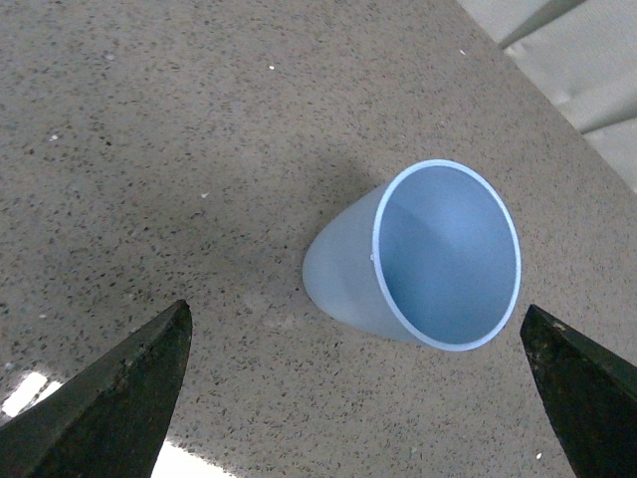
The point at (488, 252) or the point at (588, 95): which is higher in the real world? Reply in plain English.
The point at (488, 252) is higher.
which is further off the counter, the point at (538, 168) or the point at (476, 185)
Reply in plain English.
The point at (476, 185) is higher.
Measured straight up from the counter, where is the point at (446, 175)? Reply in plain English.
Its height is 10 cm.
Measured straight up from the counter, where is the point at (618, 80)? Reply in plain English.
It's 5 cm up.
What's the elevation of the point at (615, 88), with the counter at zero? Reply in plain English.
Its height is 5 cm.
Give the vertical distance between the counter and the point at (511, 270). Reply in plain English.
It's 10 cm up.
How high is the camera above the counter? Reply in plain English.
It's 23 cm up.
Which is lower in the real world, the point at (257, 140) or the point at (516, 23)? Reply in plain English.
The point at (257, 140) is lower.
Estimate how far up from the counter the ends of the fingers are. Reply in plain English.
I'd estimate 14 cm.
